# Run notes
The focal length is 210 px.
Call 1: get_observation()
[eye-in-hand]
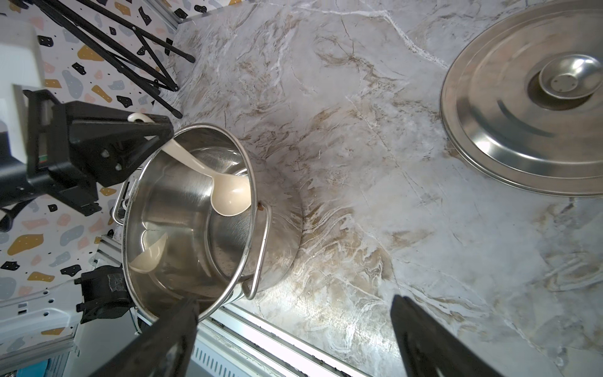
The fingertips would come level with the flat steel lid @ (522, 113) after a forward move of 9.3 inches.
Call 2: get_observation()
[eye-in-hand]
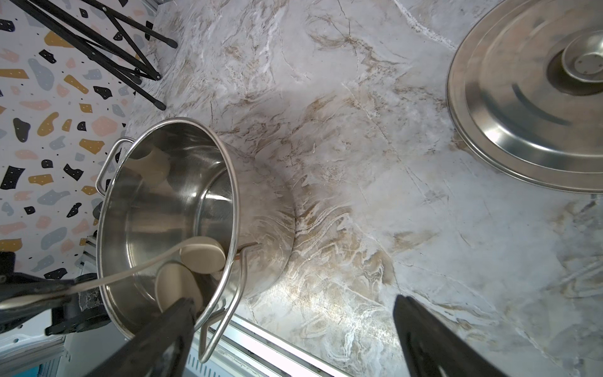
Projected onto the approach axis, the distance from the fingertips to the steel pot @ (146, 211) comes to 10.2 inches.
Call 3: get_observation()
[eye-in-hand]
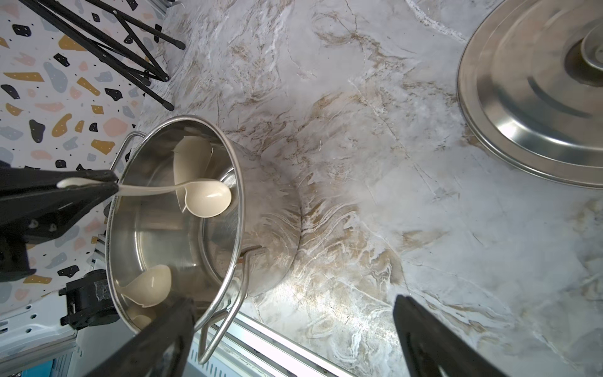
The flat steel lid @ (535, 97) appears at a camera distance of 9.8 inches.
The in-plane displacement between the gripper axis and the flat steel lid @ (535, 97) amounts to 11.0 inches to the right and 2.6 inches up.
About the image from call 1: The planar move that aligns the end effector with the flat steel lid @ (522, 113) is 11.9 inches to the right and 1.7 inches up.
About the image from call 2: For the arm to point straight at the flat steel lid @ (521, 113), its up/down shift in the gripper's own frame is 1.9 inches up.
